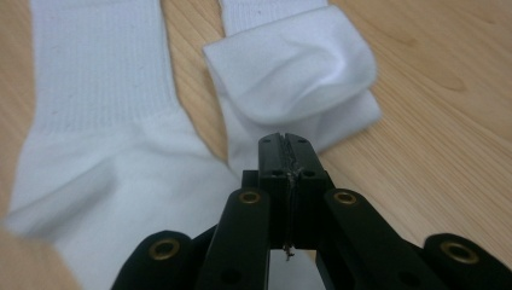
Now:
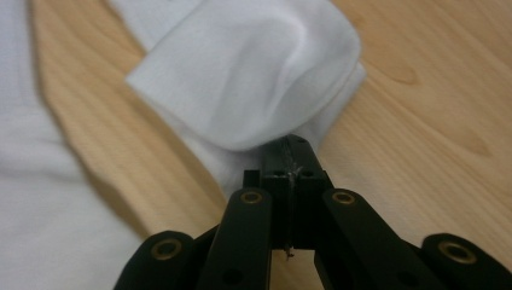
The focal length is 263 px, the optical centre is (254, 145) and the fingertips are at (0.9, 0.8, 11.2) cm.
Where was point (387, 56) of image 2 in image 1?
[437, 69]
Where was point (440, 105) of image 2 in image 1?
[486, 107]
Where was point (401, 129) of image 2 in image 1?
[455, 126]
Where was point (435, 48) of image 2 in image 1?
[477, 63]
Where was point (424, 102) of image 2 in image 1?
[472, 105]
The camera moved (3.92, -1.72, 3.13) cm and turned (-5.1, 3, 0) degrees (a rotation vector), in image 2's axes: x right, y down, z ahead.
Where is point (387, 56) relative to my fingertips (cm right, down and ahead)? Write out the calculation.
Match in image 1: (437, 69)
Lens distortion: small
Without the rotation = (437, 69) rotated by (5.1, -3, 0) degrees = (422, 46)
Parallax in x = 422 − 387 = 35 px
Pixels from centre = 422 − 254 = 168 px
Depth = (focal length × move right − pixels from centre × move ahead) ÷ parallax = (263 × 3.92 − 168 × 3.13) ÷ 35 = (1030.96 − 525.84) ÷ 35 = 505.12 ÷ 35 = 14.4 cm
Right of the camera = (x − centre x) × depth ÷ focal length = (387 − 254) × 14.4 ÷ 263 = 7.3 cm
Down from the camera = (y − centre y) × depth ÷ focal length = (56 − 145) × 14.4 ÷ 263 = -4.9 cm
From the fingertips = (right, down, depth) − fingertips = (7.3, -4.9, 14.4) − (0.9, 0.8, 11.2) = (6.4, -5.7, 3.2) cm
Between the fingers? no
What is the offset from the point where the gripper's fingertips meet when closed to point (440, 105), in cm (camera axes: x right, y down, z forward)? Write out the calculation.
Match in image 1: (486, 107)
Lens distortion: small
Without the rotation = (486, 107) rotated by (5.1, -3, 0) degrees = (466, 85)
Parallax in x = 466 − 440 = 26 px
Pixels from centre = 466 − 254 = 212 px
Depth = (focal length × move right − pixels from centre × move ahead) ÷ parallax = (263 × 3.92 − 212 × 3.13) ÷ 26 = (1030.96 − 663.56) ÷ 26 = 367.4 ÷ 26 = 14.1 cm
Right of the camera = (x − centre x) × depth ÷ focal length = (440 − 254) × 14.1 ÷ 263 = 10.0 cm
Down from the camera = (y − centre y) × depth ÷ focal length = (105 − 145) × 14.1 ÷ 263 = -2.1 cm
From the fingertips = (right, down, depth) − fingertips = (10.0, -2.1, 14.1) − (0.9, 0.8, 11.2) = (9.1, -2.9, 2.9) cm
Between the fingers? no
